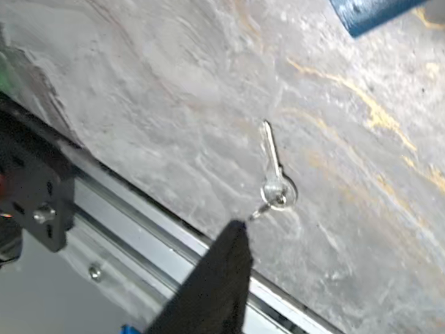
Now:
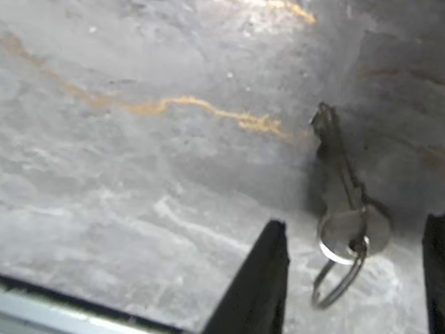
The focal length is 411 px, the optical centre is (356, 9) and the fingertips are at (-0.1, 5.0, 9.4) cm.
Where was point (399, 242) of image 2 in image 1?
[300, 203]
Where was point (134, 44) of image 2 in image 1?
[193, 77]
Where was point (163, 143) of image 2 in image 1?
[201, 127]
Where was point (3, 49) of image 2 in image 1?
[144, 70]
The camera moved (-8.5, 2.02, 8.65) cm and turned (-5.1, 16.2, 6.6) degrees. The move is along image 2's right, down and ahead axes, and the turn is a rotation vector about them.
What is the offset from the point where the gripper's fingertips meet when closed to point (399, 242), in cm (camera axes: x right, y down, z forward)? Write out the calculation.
In image 1: (300, 203)
Lens distortion: small
Corrected for the turn = (300, 203) rotated by (5.1, -16.2, -6.6) degrees = (201, 184)
Parallax in x = 201 − 399 = -198 px
Pixels from centre = 201 − 356 = -155 px
Depth = (focal length × move right − pixels from centre × move ahead) ÷ parallax = (411 × (-8.5) − (-155) × 8.65) ÷ (-198) = (-3493.5 − (-1340.75)) ÷ (-198) = -2152.75 ÷ (-198) = 10.9 cm
Right of the camera ≈ 1.1 cm
Down from the camera ≈ 5.8 cm
From the fingertips = (right, down, depth) − fingertips = (1.1, 5.8, 10.9) − (-0.1, 5.0, 9.4) = (1.2, 0.8, 1.5) cm
Would closing now pinch that exact spot? maybe
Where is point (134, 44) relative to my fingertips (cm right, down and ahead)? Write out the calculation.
In image 1: (193, 77)
Lens distortion: small
Corrected for the turn = (193, 77) rotated by (5.1, -16.2, -6.6) degrees = (50, 77)
Parallax in x = 50 − 134 = -84 px
Pixels from centre = 50 − 356 = -306 px
Depth = (focal length × move right − pixels from centre × move ahead) ÷ parallax = (411 × (-8.5) − (-306) × 8.65) ÷ (-84) = (-3493.5 − (-2646.9)) ÷ (-84) = -846.6 ÷ (-84) = 10.1 cm
Right of the camera = (x − centre x) × depth ÷ focal length = (134 − 356) × 10.1 ÷ 411 = -5.5 cm
Down from the camera = (y − centre y) × depth ÷ focal length = (44 − 9) × 10.1 ÷ 411 = 0.9 cm
From the fingertips = (right, down, depth) − fingertips = (-5.5, 0.9, 10.1) − (-0.1, 5.0, 9.4) = (-5.4, -4.1, 0.7) cm
Would closing now pinch that exact spot? no
